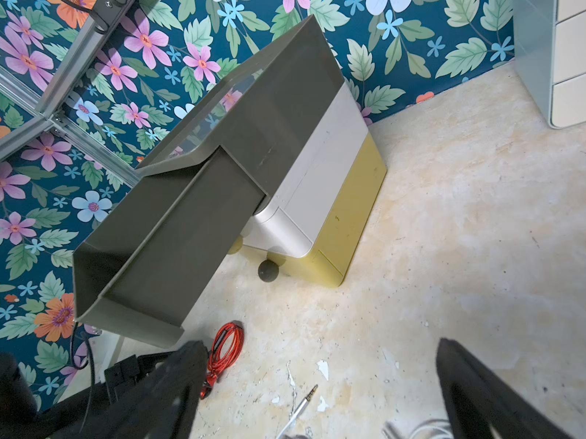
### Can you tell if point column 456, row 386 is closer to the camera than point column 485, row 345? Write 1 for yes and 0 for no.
1

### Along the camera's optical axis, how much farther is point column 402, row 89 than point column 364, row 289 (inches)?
7 inches

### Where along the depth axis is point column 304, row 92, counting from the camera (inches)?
10 inches

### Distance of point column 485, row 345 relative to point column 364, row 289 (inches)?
5 inches

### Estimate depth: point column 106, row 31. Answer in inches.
19 inches

